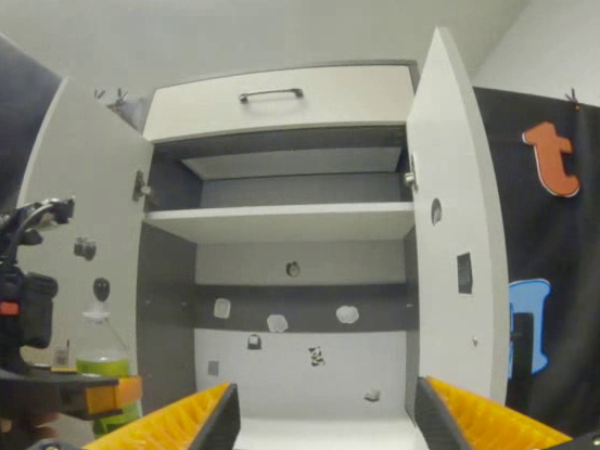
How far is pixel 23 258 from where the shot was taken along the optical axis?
313mm

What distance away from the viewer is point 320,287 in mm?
805

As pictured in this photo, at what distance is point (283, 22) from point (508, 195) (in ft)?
6.608

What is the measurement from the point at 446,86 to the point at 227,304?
0.707 metres

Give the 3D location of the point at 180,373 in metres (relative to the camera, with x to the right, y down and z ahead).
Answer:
(-0.275, 0.376, 0.685)

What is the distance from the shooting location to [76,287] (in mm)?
405

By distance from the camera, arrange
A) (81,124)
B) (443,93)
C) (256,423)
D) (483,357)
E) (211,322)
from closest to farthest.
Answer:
(483,357), (443,93), (81,124), (256,423), (211,322)

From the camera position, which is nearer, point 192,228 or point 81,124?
point 81,124

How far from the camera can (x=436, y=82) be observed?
0.355 meters

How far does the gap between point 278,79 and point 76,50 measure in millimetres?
2490

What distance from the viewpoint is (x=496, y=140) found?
92.5 centimetres

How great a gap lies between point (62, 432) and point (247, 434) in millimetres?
373

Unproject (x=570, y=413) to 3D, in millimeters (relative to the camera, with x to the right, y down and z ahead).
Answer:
(815, 643, 659)

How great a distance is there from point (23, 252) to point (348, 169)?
2.279 feet

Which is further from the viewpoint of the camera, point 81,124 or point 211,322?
point 211,322

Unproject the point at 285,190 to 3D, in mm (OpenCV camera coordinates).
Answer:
(-36, -99, 862)

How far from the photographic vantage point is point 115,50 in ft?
6.810

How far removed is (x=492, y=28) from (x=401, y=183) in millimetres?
2239

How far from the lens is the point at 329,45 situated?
7.423ft

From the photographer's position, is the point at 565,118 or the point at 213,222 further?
the point at 565,118

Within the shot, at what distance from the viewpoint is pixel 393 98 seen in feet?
1.927

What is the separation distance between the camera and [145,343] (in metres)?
0.568

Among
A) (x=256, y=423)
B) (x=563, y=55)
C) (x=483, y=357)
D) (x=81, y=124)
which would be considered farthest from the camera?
(x=563, y=55)
